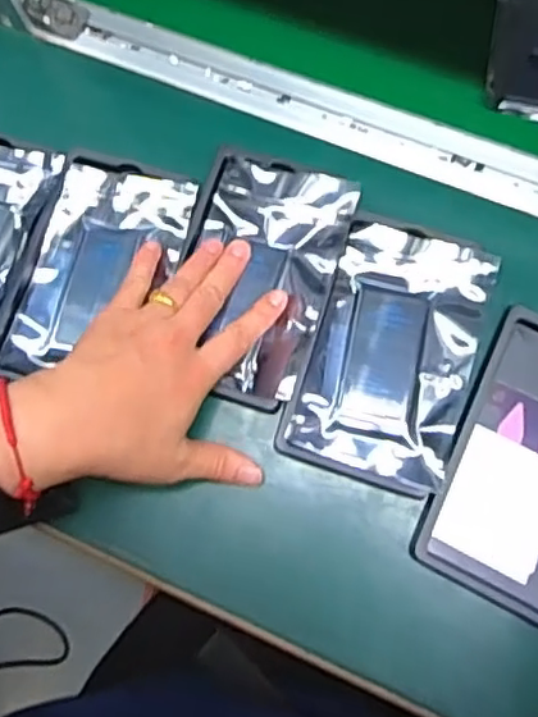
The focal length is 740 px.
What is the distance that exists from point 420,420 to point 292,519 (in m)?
0.095

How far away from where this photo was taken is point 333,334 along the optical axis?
0.468m

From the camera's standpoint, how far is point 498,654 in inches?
17.25

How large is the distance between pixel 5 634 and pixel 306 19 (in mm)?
652

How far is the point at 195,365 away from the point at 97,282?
99 mm

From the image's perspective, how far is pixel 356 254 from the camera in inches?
18.72

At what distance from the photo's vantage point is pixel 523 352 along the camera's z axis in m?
0.472

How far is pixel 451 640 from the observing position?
441 mm

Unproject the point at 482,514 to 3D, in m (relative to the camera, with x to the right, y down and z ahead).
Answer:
(0.123, 0.084, 0.450)

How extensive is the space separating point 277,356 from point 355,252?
84mm

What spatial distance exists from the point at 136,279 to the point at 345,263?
0.134 meters

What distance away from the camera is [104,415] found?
39.7 cm

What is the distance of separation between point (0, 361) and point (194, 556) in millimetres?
168

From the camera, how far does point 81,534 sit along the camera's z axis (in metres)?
0.458

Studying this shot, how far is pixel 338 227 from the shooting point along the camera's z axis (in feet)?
1.533

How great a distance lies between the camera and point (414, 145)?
19.76 inches

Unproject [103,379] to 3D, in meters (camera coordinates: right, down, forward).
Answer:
(-0.089, 0.008, 0.406)

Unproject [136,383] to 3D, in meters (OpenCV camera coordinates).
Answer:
(-0.072, 0.010, 0.410)
